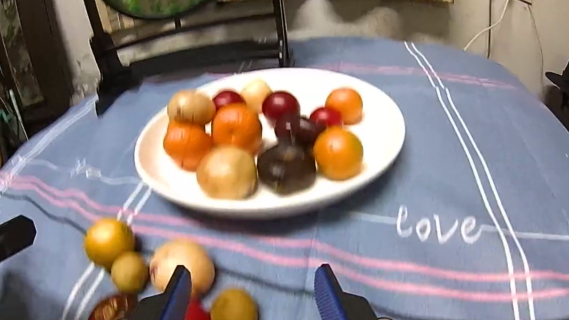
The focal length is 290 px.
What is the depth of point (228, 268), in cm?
18.2
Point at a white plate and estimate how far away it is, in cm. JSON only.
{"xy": [380, 131], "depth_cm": 23.9}
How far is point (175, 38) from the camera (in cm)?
106.3
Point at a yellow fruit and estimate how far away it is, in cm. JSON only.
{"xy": [109, 238], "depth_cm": 18.1}
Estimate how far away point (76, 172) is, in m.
0.303
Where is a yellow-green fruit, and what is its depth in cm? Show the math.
Position in the image: (233, 309)
Edge pixels: (210, 313), (258, 313)
Size in pixels = 258 - 210 = 48 px
Real size ≈ 2.5 cm
Distance = focal length * real size / size in pixels = 290 * 2.5 / 48 = 15.1 cm
